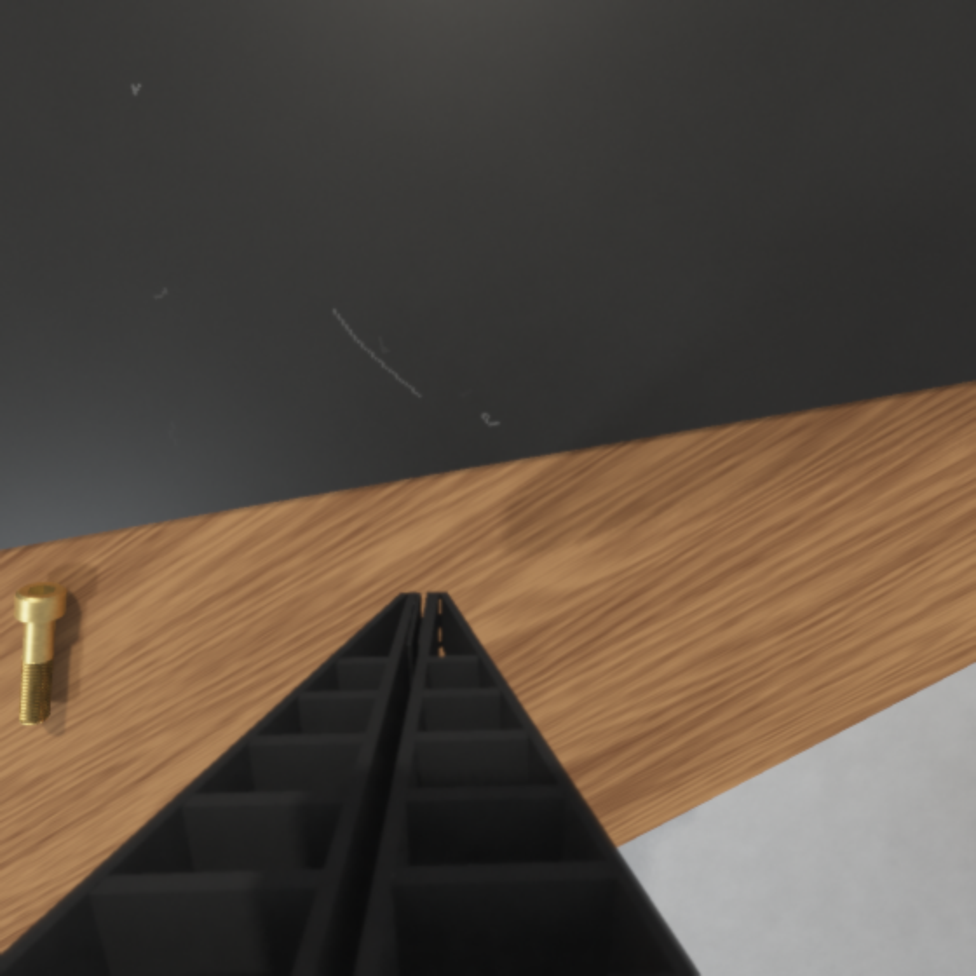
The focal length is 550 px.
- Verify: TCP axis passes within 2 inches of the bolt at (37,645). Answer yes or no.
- no
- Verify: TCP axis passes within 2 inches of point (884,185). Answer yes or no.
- no
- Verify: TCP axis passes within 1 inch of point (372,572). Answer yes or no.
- yes
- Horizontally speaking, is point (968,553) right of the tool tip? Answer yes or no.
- yes
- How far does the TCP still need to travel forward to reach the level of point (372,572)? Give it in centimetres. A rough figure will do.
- 2 centimetres
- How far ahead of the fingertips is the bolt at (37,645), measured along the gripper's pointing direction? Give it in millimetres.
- 15 millimetres
